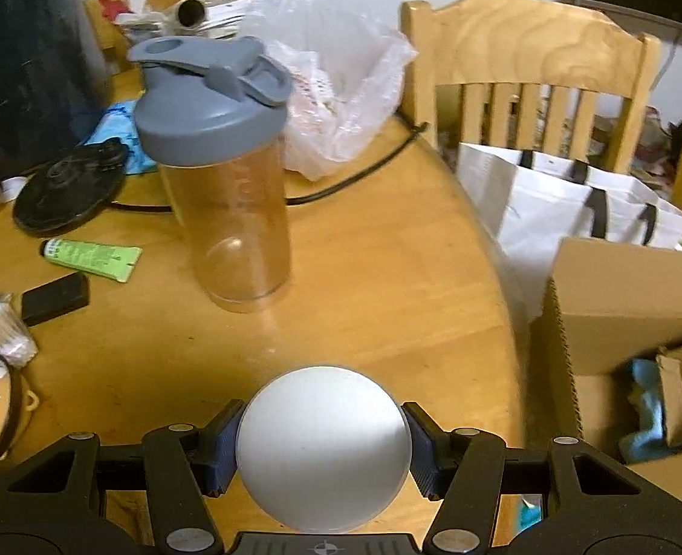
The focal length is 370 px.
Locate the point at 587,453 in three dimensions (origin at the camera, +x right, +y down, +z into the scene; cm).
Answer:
(6.5, 4.4, 7.4)

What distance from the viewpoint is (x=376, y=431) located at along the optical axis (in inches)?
4.19

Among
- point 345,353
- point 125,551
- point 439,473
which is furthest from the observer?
point 345,353

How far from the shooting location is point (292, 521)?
9.6 centimetres

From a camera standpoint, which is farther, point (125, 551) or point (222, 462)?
point (222, 462)

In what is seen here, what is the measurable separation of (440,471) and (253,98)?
0.479 ft

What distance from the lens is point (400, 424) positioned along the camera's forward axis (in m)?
0.109

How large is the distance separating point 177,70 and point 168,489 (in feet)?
0.482

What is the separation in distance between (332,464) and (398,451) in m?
0.021

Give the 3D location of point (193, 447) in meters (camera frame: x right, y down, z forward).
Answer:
(-0.040, 0.046, 0.089)

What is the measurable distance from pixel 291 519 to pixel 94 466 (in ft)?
0.202

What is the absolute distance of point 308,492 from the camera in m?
0.099

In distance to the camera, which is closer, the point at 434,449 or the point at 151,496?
the point at 151,496

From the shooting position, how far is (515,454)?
8.5cm

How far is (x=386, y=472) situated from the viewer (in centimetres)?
10.2

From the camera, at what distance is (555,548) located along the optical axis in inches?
1.76

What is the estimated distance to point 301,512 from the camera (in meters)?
0.097

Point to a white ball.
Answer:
(323, 446)
